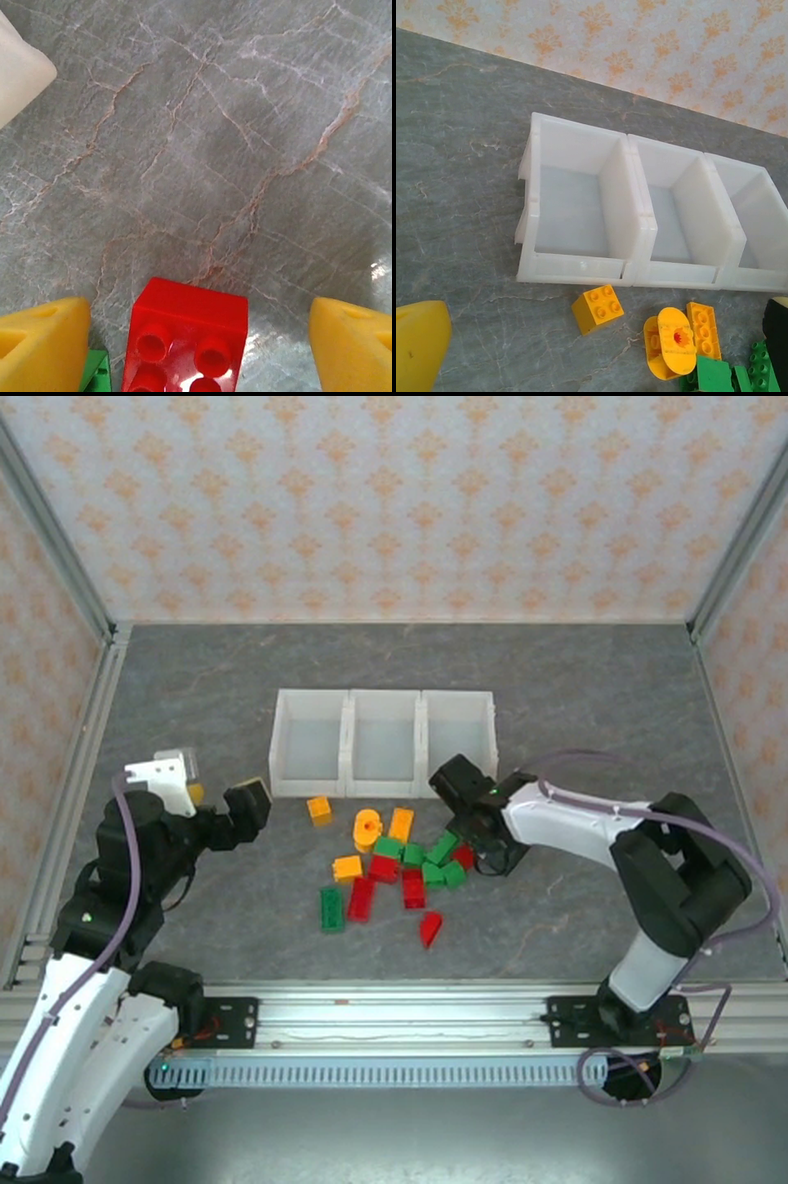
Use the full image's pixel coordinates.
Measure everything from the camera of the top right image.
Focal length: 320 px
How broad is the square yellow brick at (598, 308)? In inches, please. 1.3
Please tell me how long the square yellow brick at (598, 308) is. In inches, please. 1.8
